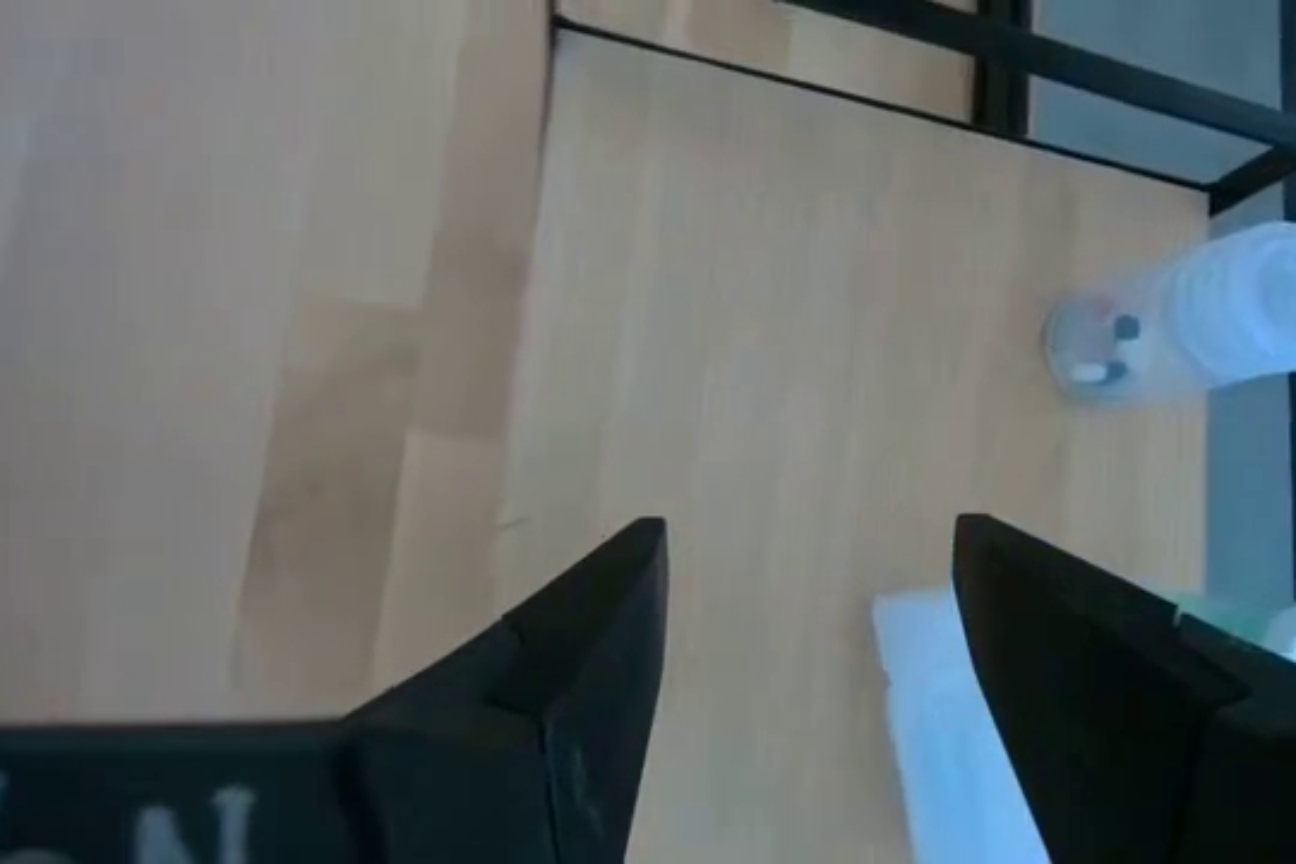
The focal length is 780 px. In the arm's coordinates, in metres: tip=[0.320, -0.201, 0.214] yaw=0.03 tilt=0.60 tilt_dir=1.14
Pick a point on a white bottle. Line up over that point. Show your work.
White bottle: at (1225, 313)
Going straight down, the gripper lands at: (686, 562)
Gap right in the image ~ 0.105 m
Gap up in the image ~ 0.053 m
Image right, in the arm's axes = (cos(yaw), sin(yaw)) = (cos(0.03), sin(0.03)) = (1.000, 0.030)
Image up, in the arm's axes = (-sin(yaw), cos(yaw)) = (-0.030, 1.000)
Move = gap right * image right + gap up * image up = 0.105 * (1.000, 0.030) + 0.053 * (-0.030, 1.000) = (0.103, 0.056) m
Goal = tip + move = (0.320, -0.201) + (0.103, 0.056) = (0.423, -0.145) m
Length of the move = sqrt(0.103**2 + 0.056**2) = 0.117 m
Lined up to begin with (within 0.02 m)? 0.117 >= 0.02, so no
